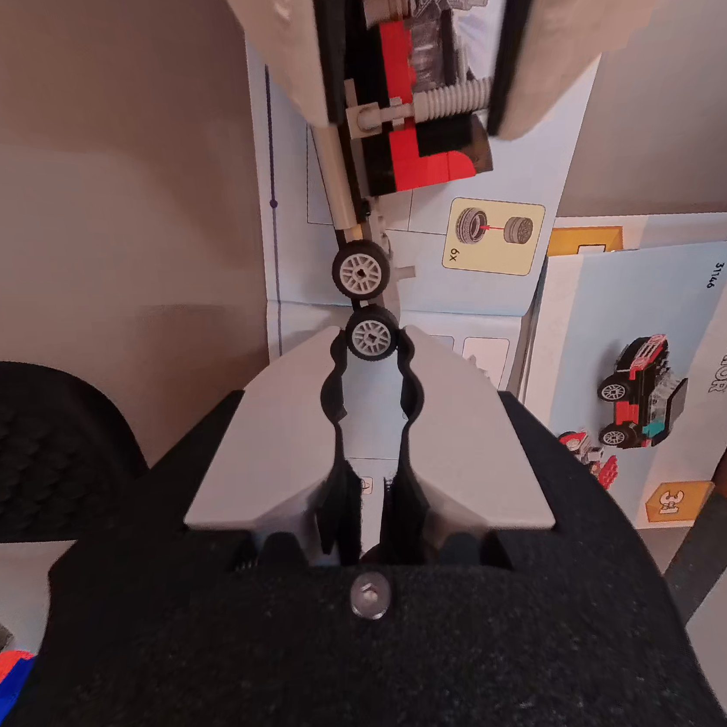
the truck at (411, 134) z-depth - 9.8 centimetres
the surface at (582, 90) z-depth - 12.5 centimetres
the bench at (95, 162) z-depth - 14.4 centimetres
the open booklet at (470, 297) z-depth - 16.7 centimetres
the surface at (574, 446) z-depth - 21.0 centimetres
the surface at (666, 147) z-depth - 13.3 centimetres
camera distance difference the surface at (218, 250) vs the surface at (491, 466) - 8.6 centimetres
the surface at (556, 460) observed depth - 7.5 centimetres
